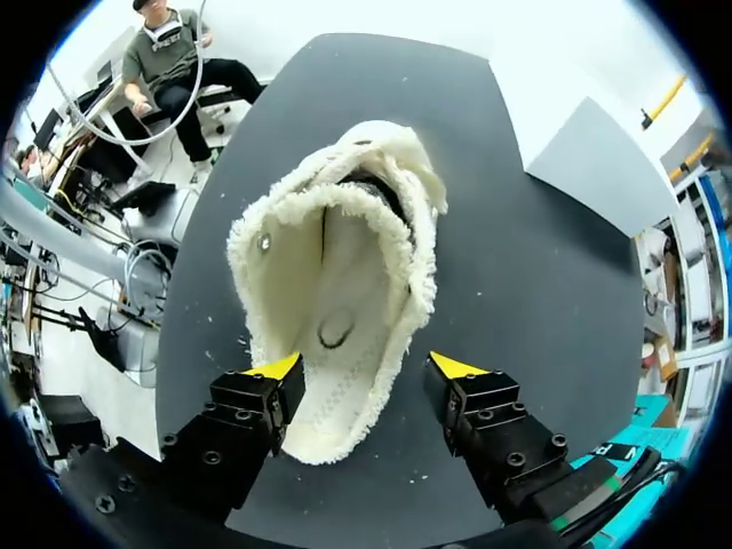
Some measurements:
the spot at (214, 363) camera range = 6.5 inches.
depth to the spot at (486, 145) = 9.6 inches.
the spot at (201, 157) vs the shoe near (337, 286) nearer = The shoe near (337, 286).
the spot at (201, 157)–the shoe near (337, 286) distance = 56.9 inches.
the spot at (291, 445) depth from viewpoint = 4.5 inches.
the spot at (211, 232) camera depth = 7.7 inches.
